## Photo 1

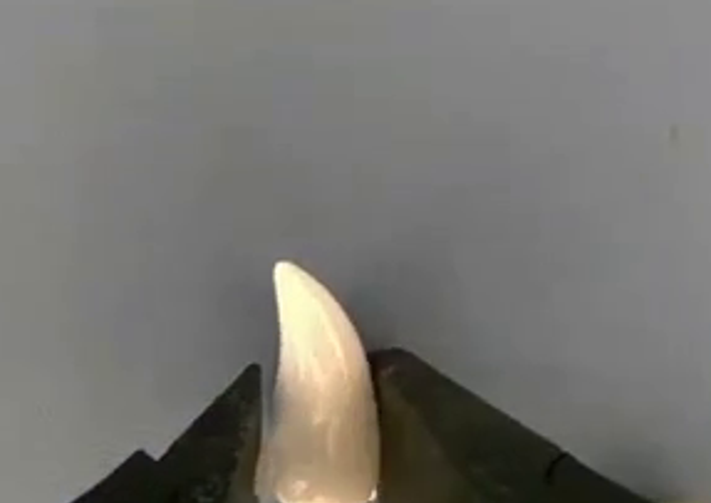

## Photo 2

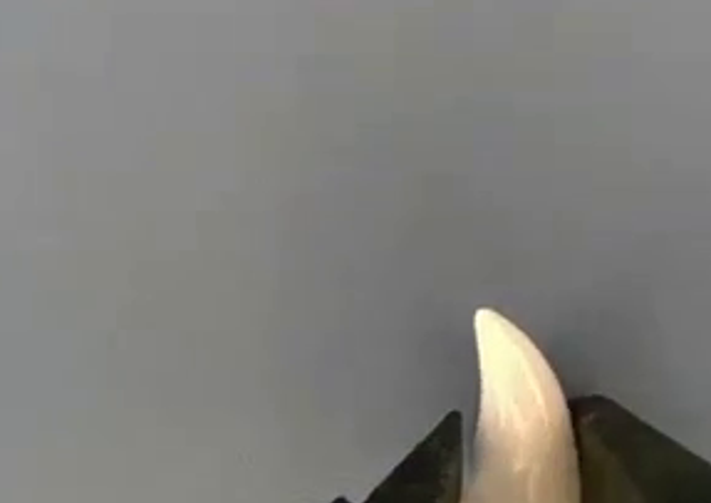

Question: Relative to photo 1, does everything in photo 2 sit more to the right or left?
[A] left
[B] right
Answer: [B] right

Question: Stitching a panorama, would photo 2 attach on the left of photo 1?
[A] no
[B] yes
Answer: [B] yes

